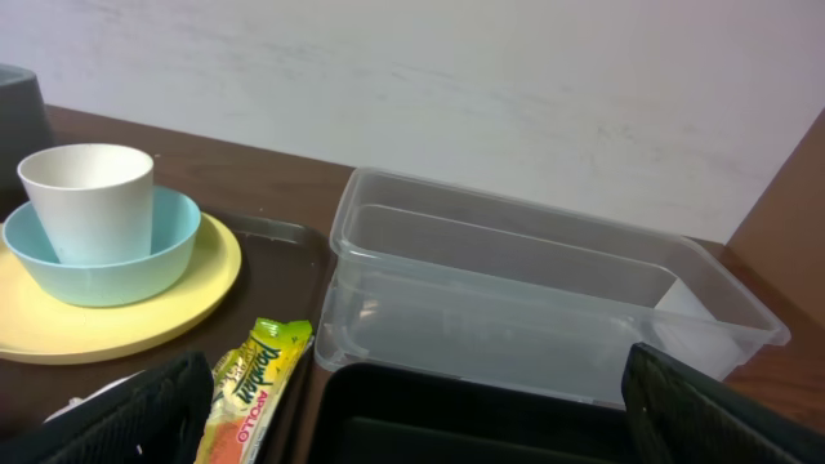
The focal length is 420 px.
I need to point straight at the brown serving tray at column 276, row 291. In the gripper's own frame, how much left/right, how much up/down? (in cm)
left: 11.1 centimetres, down: 11.9 centimetres
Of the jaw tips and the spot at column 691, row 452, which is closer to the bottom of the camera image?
the spot at column 691, row 452
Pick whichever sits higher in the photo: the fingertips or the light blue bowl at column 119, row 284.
the light blue bowl at column 119, row 284
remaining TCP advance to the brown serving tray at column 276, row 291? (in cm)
around 22.1 centimetres
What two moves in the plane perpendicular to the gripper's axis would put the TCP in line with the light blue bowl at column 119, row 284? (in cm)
left: 19.5 centimetres, down: 7.7 centimetres
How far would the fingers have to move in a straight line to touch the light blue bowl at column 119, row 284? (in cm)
around 26.6 centimetres
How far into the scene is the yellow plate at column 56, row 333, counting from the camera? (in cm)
around 26.8 centimetres
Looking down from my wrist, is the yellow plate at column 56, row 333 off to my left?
yes
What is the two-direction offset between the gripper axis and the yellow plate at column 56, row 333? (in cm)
left: 22.9 centimetres, down: 10.0 centimetres
